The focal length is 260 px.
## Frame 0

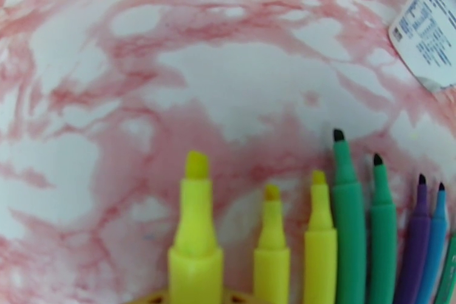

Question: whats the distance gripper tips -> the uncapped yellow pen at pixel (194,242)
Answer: 4.1 cm

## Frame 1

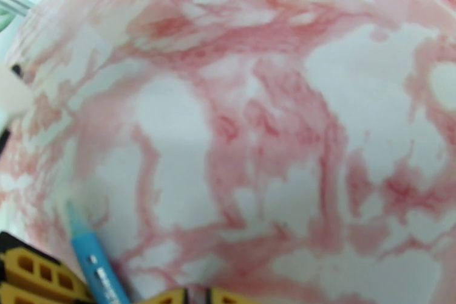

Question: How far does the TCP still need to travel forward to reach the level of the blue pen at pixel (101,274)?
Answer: 1.7 cm

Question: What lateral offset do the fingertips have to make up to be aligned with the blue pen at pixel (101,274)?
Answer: left: 4.9 cm

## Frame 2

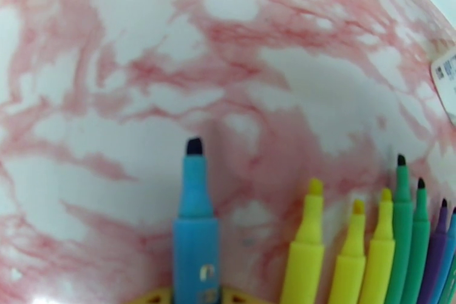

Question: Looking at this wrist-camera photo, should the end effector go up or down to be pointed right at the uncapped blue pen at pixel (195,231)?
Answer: up

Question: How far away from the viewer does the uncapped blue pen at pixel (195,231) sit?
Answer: 7.6 cm

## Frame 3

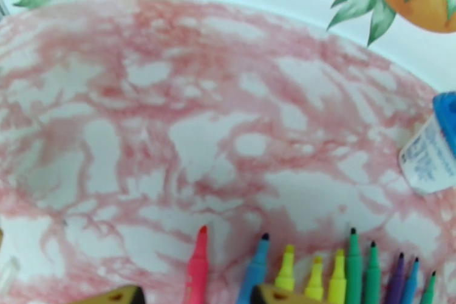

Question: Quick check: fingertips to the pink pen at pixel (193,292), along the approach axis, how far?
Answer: 5.3 cm

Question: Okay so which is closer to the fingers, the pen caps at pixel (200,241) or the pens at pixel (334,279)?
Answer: the pen caps

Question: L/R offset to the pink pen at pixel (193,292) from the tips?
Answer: left: 0.6 cm

